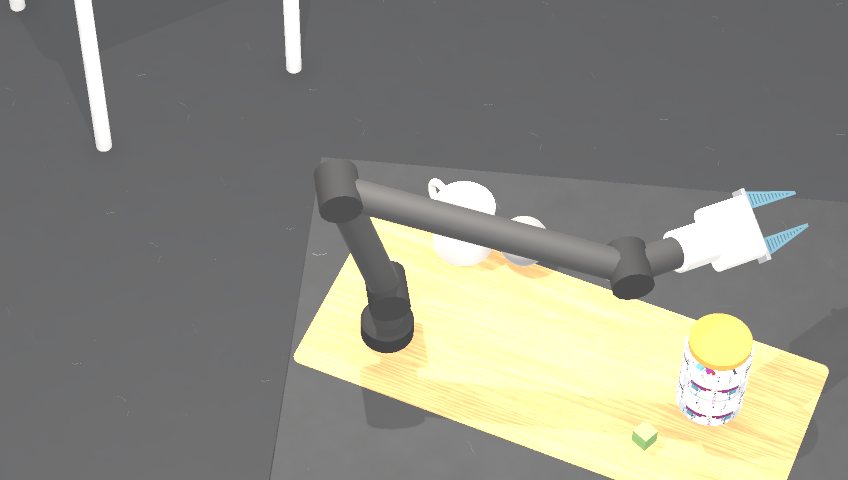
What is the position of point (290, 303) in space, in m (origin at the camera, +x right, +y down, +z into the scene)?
(-0.226, 0.108, 4.080)

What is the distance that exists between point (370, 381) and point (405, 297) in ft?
0.431

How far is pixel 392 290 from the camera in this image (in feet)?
9.941

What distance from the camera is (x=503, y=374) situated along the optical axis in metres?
3.101

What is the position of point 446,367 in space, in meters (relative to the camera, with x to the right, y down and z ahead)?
(0.029, 0.164, 3.107)

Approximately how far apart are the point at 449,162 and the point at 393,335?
1.206 meters

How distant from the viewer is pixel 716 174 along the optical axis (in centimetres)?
426.0

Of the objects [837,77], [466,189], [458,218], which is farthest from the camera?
[837,77]

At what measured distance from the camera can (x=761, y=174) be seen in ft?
13.981

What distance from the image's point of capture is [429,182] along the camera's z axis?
321.7 centimetres

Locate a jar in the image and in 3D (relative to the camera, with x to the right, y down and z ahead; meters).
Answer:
(714,369), at (0.357, 0.159, 2.957)

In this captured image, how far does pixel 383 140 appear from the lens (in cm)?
429.5

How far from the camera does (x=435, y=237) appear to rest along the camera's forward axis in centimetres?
319.4

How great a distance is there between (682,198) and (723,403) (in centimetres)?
37.3

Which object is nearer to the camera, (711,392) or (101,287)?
(711,392)

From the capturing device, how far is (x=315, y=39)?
4436 mm

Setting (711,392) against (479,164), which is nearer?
(711,392)

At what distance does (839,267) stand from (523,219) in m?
0.430
